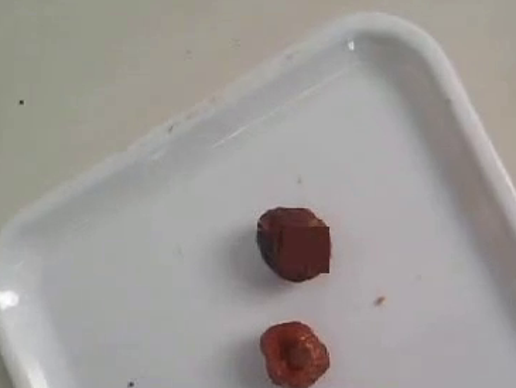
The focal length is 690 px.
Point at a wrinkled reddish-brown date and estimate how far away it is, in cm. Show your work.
Location: (294, 354)
Edges: (266, 330), (316, 380)
Apparent size = sqrt((316 - 266)^2 + (380 - 330)^2) = 71 px
Physical size ≈ 2.4 cm
Depth = focal length * physical size / apparent size = 690 * 2.4 / 71 = 23.3 cm
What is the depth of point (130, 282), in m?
0.26
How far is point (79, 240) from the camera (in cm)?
26.9
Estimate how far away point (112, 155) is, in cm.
26.6
